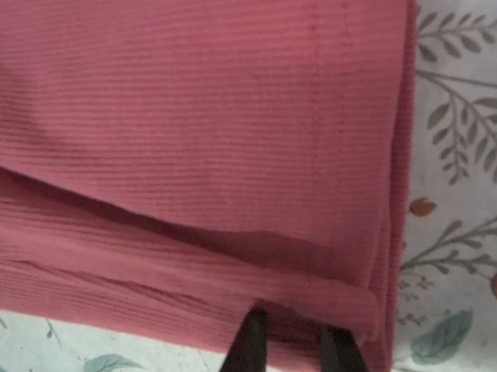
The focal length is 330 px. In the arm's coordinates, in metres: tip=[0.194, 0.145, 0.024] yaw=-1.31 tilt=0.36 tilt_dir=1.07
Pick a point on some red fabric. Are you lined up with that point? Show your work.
Red fabric: at (118, 54)
Where the gripper would land: (294, 322)
Offset right in the image ~ -0.042 m
Offset up in the image ~ 0.071 m
Image right, in the arm's axes = (cos(yaw), sin(yaw)) = (cos(-1.31), sin(-1.31)) = (0.258, -0.966)
Image up, in the arm's axes = (-sin(yaw), cos(yaw)) = (0.966, 0.258)
Move = offset right * image right + offset up * image up = -0.042 * (0.258, -0.966) + 0.071 * (0.966, 0.258) = (0.058, 0.059) m
New position = tip + move = (0.194, 0.145) + (0.058, 0.059) = (0.252, 0.204) m
Distance to move = sqrt(0.058**2 + 0.059**2) = 0.083 m
Lined up (within 0.02 m)? 0.083 >= 0.02, so no
